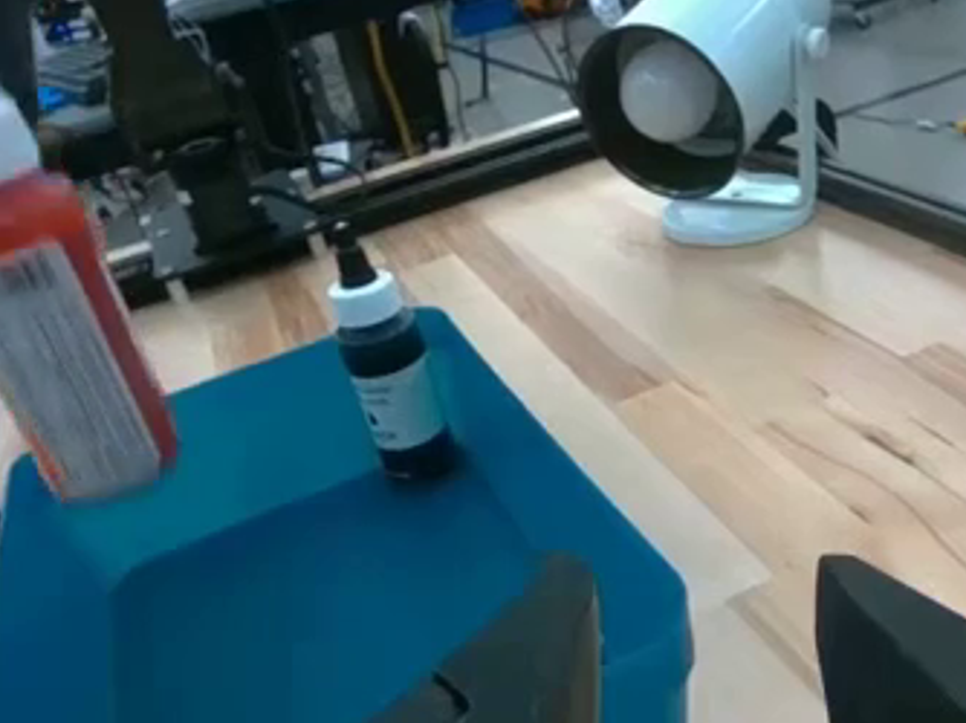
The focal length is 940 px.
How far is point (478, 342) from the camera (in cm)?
54.6
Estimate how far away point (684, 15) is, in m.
0.52
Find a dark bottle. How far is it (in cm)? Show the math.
Pixel: (386, 377)
Opposite edges: (336, 224), (430, 476)
Size in the image = √((430 − 336)² + (476 − 224)²) = 269 px
True size ≈ 11.7 cm
Distance = focal length × true size / size in the image = 940 × 11.7 / 269 = 40.9 cm
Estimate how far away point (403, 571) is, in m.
0.38
